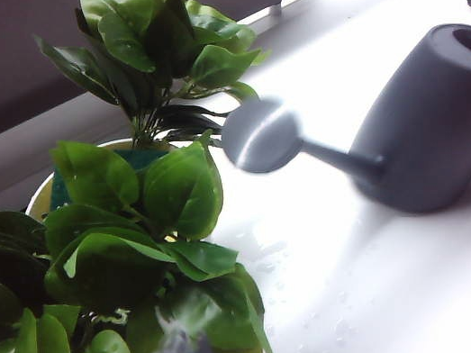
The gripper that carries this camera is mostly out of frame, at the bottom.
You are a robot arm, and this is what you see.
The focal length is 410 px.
How far do the fingertips need to slide left or right to match up with the plant at pixel (164, 49)? Round it. Use a full sentence.
=> Relative to the jaws, the side-to-side position of the plant at pixel (164, 49) is 4 cm left.
Is the plant at pixel (164, 49) beyond where the jaws end up after a 50 cm advance along their pointing direction? Yes or no?
=> No
